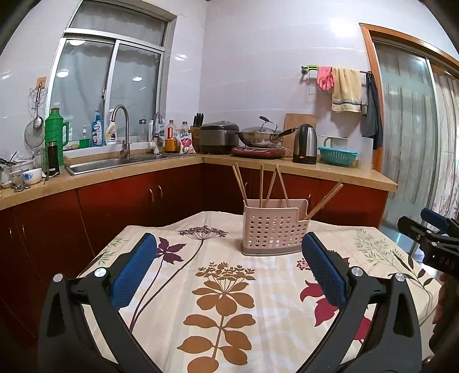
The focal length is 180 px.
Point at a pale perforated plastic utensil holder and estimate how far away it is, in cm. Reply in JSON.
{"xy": [273, 229], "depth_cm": 43.7}
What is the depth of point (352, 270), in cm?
6.4
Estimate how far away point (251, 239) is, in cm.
44.9
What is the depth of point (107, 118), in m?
1.073
